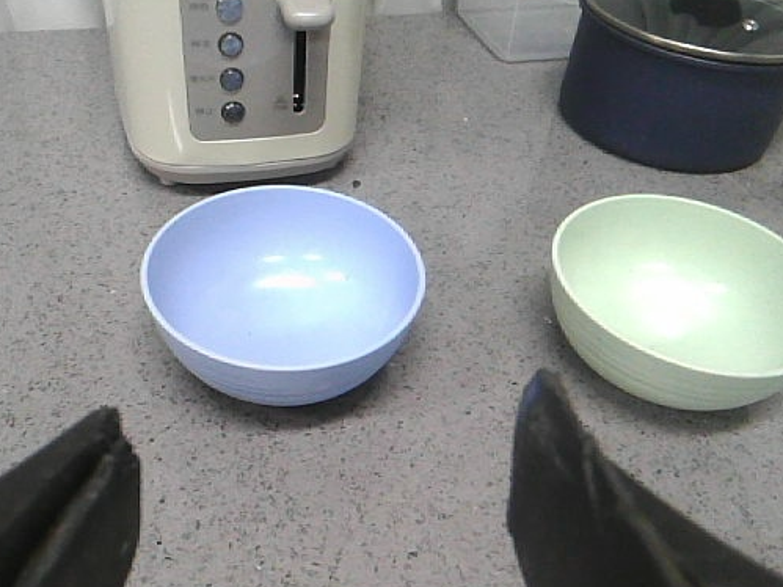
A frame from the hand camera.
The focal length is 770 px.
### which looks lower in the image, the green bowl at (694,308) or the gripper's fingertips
the gripper's fingertips

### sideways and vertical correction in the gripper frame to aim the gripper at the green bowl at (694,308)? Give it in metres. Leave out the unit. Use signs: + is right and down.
(0.199, 0.083)

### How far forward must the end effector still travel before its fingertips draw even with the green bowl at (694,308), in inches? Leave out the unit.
11.8

